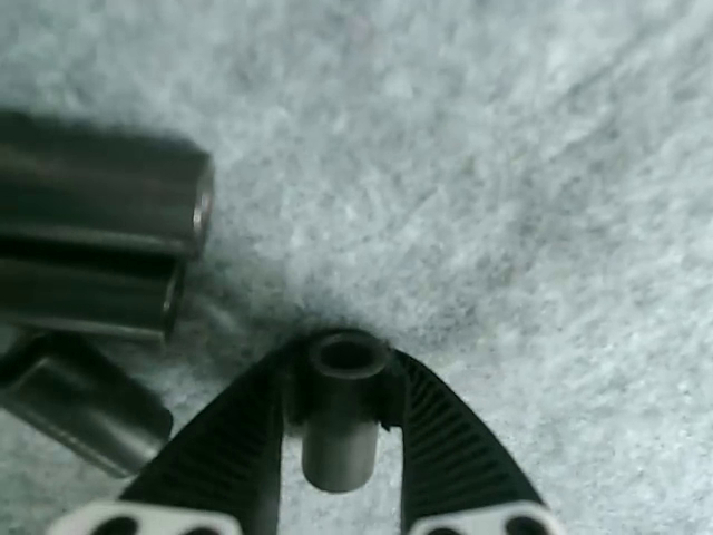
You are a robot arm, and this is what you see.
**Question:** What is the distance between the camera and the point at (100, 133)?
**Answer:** 7.8 cm.

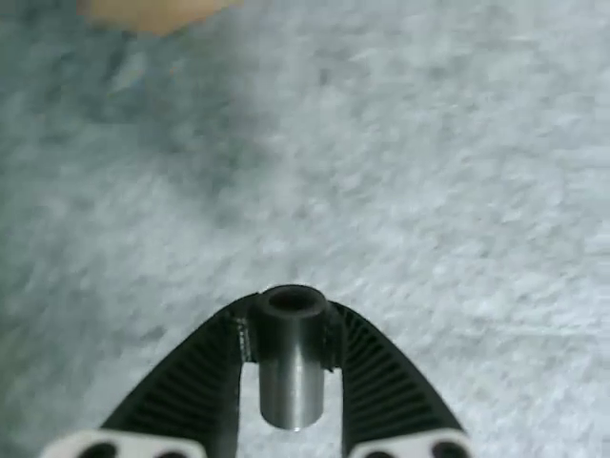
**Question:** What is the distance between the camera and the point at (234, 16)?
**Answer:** 14.9 cm.

